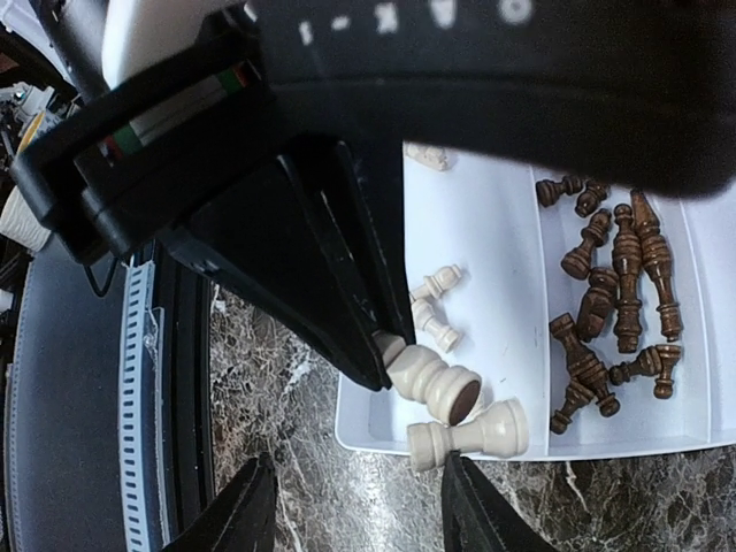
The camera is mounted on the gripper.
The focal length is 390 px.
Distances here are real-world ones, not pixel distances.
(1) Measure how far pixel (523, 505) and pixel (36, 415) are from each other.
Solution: 0.577 meters
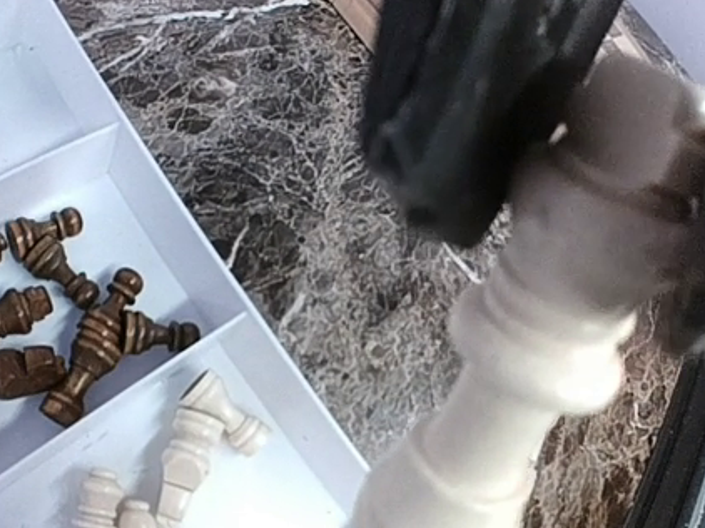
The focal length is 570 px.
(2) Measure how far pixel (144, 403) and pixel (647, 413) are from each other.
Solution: 0.279 meters
